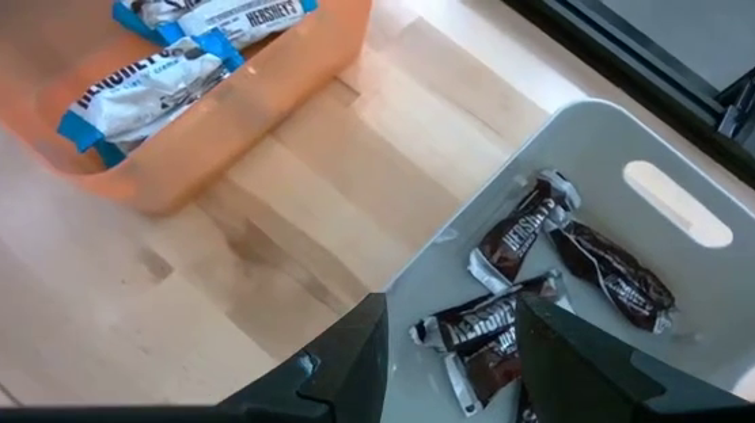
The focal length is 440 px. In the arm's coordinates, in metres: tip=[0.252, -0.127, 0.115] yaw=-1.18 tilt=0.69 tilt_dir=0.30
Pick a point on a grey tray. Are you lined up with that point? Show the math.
Grey tray: at (750, 292)
Where the gripper would land if lowered vertically: (423, 353)
Offset right in the picture ≈ 0.145 m
Offset up in the picture ≈ 0.025 m
Picture right, in the arm's axes = (cos(yaw), sin(yaw)) = (cos(-1.18), sin(-1.18)) = (0.381, -0.925)
Picture up, in the arm's axes = (-sin(yaw), cos(yaw)) = (0.925, 0.381)
Move = offset right · picture right + offset up · picture up = 0.145 · (0.381, -0.925) + 0.025 · (0.925, 0.381) = (0.078, -0.125) m
Target = tip + move = (0.252, -0.127) + (0.078, -0.125) = (0.330, -0.252) m
Distance to move = √(0.078² + (-0.125)²) = 0.147 m
Lined up (within 0.02 m)? 0.147 ≥ 0.02, so no
